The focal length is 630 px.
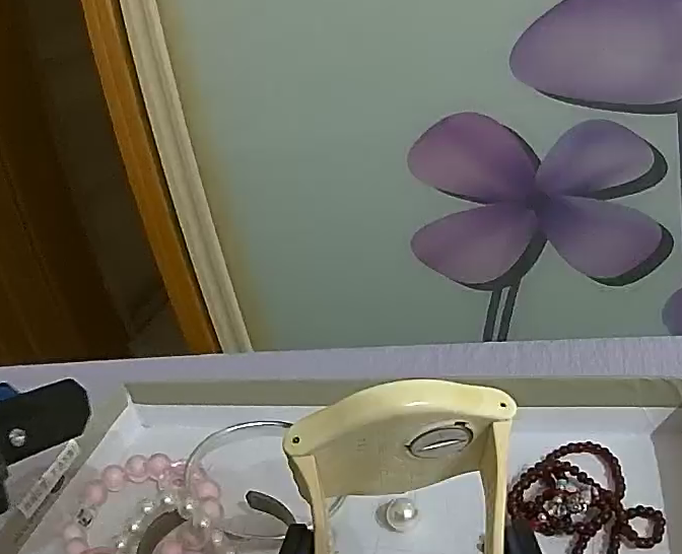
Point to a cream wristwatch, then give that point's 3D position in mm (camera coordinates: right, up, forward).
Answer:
[402, 434], at (12, -30, 118)

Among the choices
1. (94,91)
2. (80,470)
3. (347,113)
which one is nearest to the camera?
(80,470)

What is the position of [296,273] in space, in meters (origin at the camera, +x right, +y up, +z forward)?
(-0.053, 0.005, 0.747)

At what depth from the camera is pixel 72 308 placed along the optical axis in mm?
1852

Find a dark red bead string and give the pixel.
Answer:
(591, 510)

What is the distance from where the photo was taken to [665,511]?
202mm

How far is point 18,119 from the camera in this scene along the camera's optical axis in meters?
1.66

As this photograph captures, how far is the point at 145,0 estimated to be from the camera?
620 mm

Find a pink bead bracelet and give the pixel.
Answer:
(129, 475)

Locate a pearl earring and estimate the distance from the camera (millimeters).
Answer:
(402,513), 234 millimeters

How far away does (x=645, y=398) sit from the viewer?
24.1cm

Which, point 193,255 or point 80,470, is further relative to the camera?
point 193,255

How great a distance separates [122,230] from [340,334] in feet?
5.44

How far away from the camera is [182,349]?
208.7 cm

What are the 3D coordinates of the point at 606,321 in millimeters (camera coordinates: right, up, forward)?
(300, -44, 665)

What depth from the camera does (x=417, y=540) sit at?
222mm

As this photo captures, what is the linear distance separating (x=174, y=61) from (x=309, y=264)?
0.940 ft

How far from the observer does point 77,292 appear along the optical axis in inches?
74.25

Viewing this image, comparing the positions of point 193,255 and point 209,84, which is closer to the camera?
point 209,84

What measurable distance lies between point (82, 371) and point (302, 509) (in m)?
0.24

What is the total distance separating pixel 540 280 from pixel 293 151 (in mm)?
304
